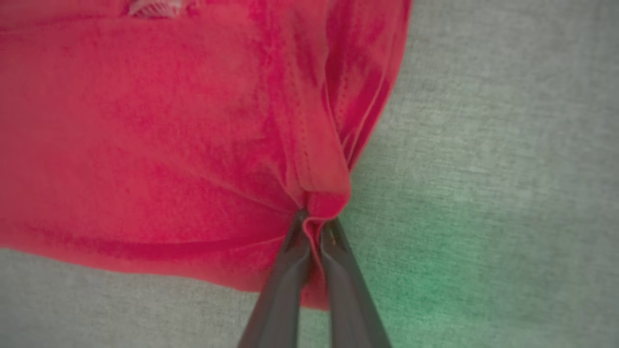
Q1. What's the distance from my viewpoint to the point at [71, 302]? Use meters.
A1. Close to 0.118 m.

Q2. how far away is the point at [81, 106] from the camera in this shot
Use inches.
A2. Roughly 3.7 in.

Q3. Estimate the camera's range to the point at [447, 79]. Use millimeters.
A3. The camera is 82 mm from the point at [447, 79].

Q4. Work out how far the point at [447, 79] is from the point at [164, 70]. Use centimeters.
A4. Somewhere around 10.2 cm.

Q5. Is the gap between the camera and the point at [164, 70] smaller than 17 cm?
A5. Yes

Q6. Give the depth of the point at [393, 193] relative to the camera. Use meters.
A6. Looks like 0.087 m.

